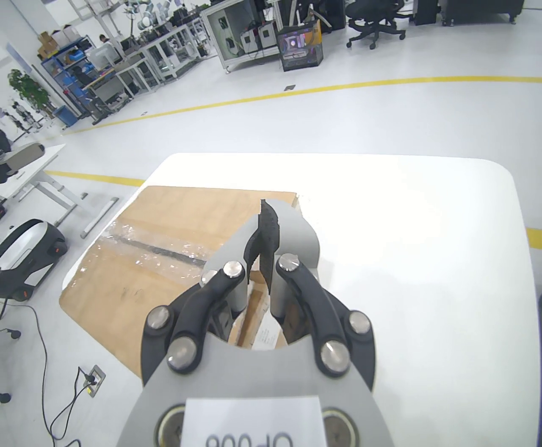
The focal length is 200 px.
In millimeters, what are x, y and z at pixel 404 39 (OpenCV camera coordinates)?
(1601, -2048, 2108)

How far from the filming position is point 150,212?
13.26 inches

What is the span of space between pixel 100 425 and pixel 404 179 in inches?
61.23

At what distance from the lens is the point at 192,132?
2350 millimetres

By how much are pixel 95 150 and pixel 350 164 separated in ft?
13.19

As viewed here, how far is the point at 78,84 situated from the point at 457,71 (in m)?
6.50

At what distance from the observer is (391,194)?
0.40 meters

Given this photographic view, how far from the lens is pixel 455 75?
1493 millimetres

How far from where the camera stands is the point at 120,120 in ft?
11.96

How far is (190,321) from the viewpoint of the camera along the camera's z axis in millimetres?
66

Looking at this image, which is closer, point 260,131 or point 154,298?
point 154,298

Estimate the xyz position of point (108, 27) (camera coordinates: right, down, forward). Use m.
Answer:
(-3.446, -4.253, 4.066)

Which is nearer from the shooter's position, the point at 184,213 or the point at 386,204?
the point at 184,213

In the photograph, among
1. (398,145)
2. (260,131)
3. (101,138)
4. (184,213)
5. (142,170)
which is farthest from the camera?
(101,138)

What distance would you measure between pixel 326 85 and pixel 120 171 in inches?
98.30

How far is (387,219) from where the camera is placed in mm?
370

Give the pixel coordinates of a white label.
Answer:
[266,334]

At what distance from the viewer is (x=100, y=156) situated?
2897mm
